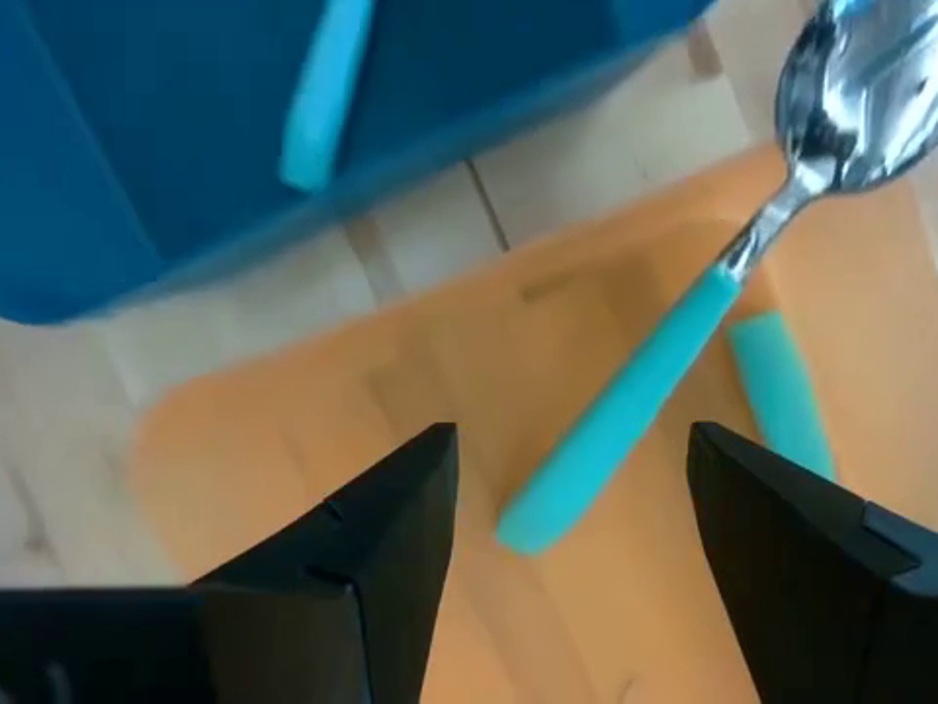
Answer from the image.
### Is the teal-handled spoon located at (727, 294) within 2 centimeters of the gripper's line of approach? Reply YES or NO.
NO

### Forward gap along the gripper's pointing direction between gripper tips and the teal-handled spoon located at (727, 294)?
56 millimeters

